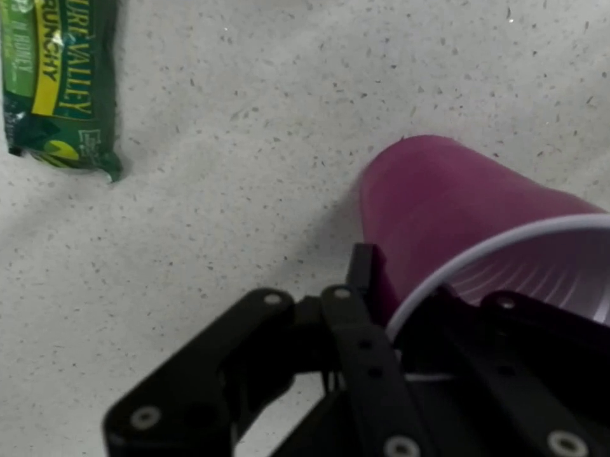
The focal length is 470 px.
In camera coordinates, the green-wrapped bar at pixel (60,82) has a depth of 17.5 centimeters.
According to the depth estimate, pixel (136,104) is 20.5 centimeters from the camera.
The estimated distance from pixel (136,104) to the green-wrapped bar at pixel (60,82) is 3.6 centimeters.
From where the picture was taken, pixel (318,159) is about 22.0 centimeters away.
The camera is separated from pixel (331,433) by 8.5 centimeters.
